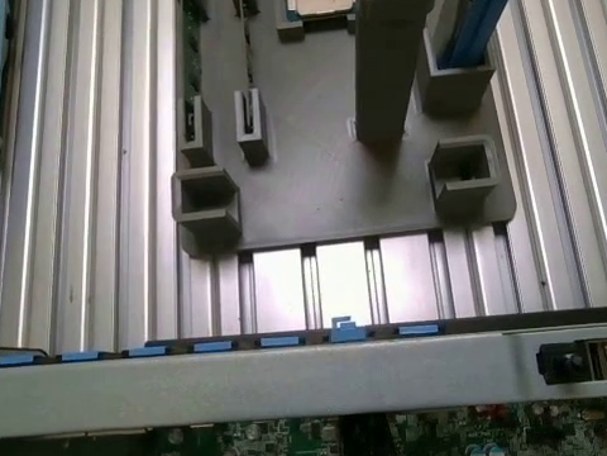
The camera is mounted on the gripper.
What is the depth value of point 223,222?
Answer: Maybe 28.2 centimetres.
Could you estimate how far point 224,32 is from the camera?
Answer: Roughly 35.0 centimetres.
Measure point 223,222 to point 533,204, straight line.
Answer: roughly 18.9 centimetres
